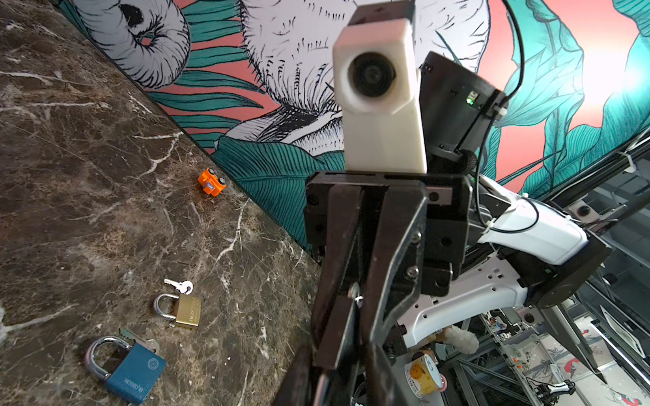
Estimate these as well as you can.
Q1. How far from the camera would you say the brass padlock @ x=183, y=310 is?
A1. about 316 mm

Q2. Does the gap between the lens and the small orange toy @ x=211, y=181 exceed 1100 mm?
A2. no

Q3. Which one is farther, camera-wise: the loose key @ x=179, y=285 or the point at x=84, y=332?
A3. the loose key @ x=179, y=285

